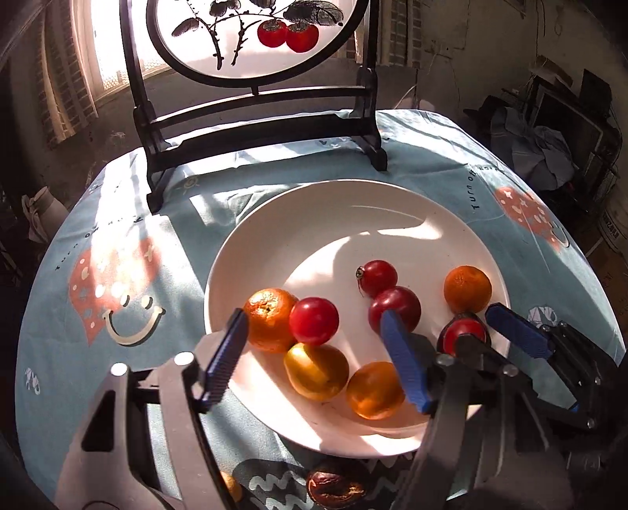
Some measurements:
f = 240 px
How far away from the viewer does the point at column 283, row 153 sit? 14.7 in
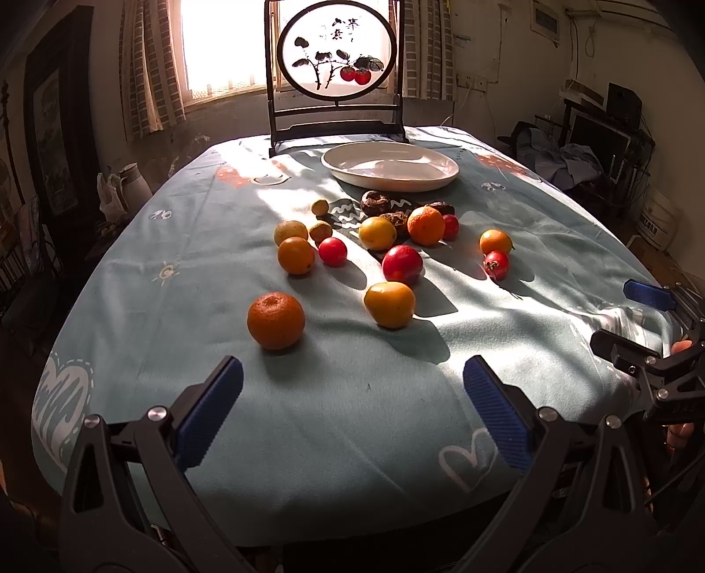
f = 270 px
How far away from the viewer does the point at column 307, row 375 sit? 7.4 in
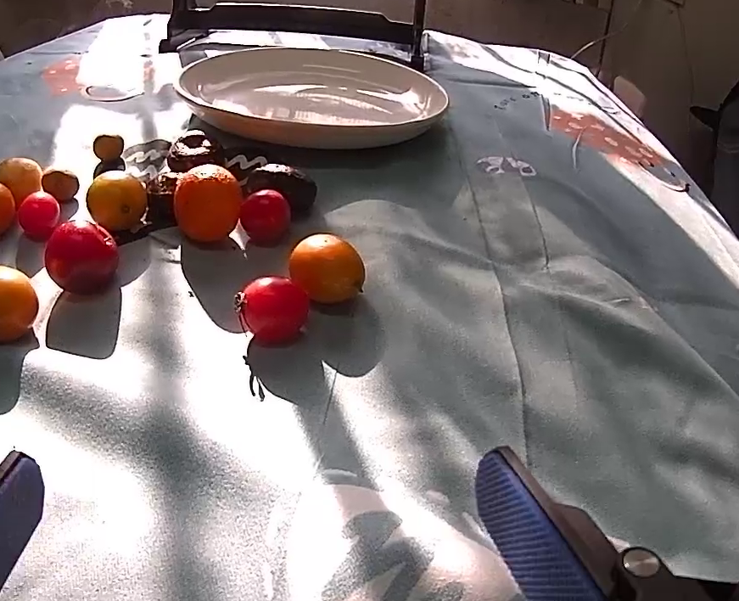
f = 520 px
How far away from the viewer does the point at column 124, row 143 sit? 15.4 in
